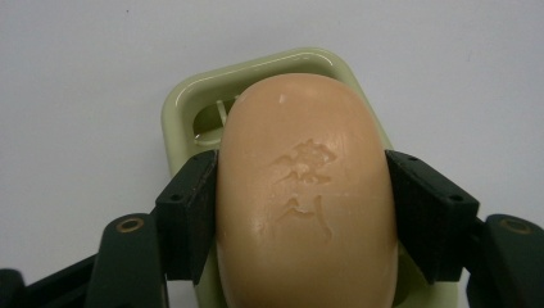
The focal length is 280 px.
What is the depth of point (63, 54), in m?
0.165
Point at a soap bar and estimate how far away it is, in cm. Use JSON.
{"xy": [304, 208], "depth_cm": 7.1}
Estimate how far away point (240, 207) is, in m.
0.073
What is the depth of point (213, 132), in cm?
13.2
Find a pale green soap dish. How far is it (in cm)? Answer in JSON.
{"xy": [200, 99], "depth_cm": 12.2}
